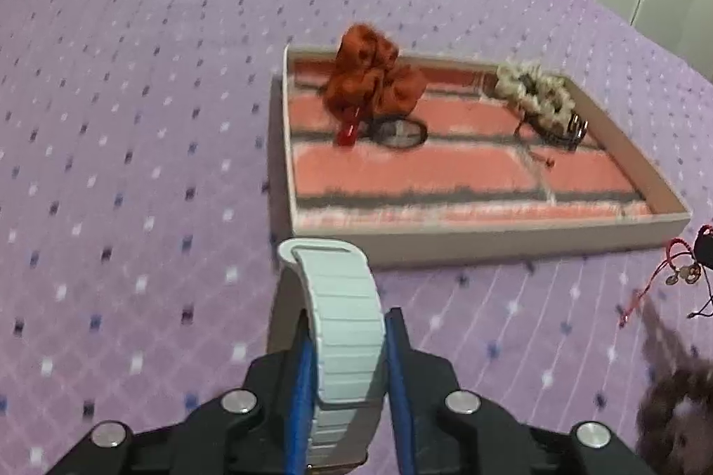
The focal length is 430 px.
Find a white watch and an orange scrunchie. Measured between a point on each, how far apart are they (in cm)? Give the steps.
White watch: at (325, 280), depth ≈ 11.2 cm
Orange scrunchie: at (368, 80), depth ≈ 34.9 cm
Offset in the image plane ≈ 12.6 cm
Depth offset = 34.9 − 11.2 = 23.7 cm
Straight-line distance = √(offset in the image plane² + depth offset²) = √(12.6² + 23.7²) = 26.8 cm
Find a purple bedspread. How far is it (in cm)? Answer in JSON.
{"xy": [29, 229], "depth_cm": 23.8}
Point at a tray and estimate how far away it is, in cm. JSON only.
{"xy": [473, 194], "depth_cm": 31.5}
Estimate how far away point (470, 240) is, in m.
0.25
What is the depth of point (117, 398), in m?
0.17
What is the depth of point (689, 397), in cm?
19.2
